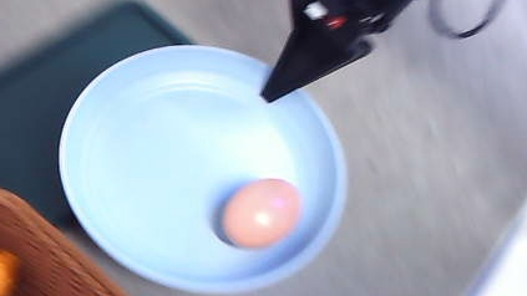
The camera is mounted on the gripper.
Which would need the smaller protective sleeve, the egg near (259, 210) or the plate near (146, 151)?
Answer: the egg
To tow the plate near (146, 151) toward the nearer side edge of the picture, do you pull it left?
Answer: yes
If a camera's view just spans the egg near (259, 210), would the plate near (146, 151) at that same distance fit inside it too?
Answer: no
